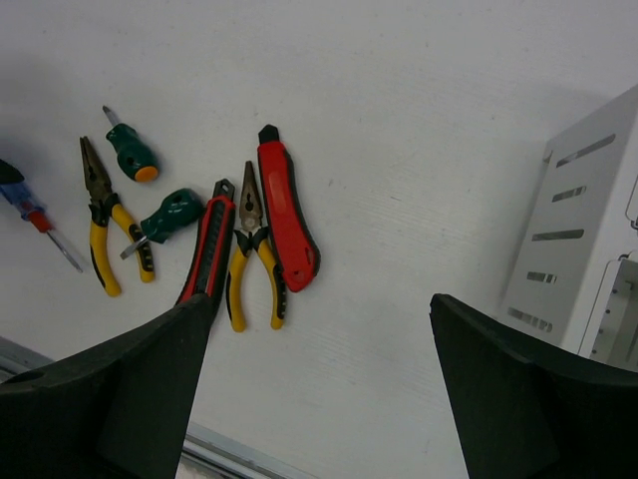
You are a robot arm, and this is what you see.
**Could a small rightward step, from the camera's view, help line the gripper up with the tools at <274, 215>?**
no

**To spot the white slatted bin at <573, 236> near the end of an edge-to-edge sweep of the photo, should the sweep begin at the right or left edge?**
left

